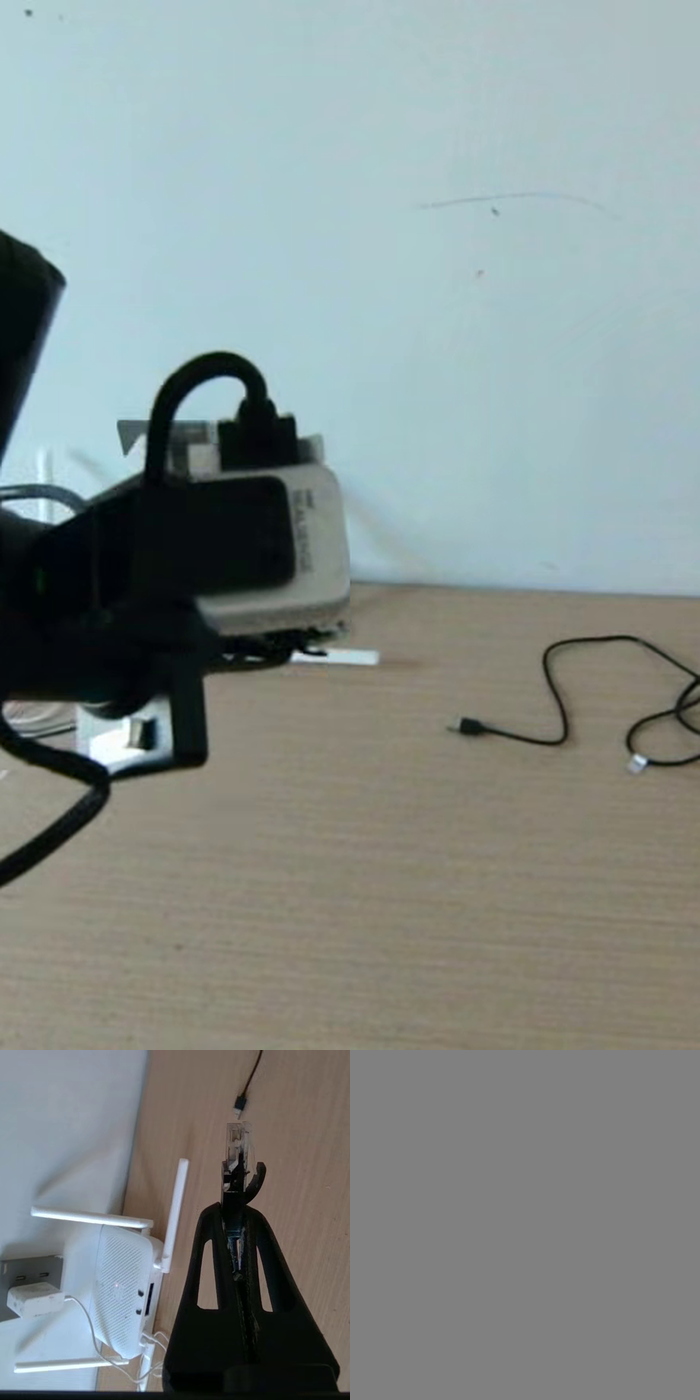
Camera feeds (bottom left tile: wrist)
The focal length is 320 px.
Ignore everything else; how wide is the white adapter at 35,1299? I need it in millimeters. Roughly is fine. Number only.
45

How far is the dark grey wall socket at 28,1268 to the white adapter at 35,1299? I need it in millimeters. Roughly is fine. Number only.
45

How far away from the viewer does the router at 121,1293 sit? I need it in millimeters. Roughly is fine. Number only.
544

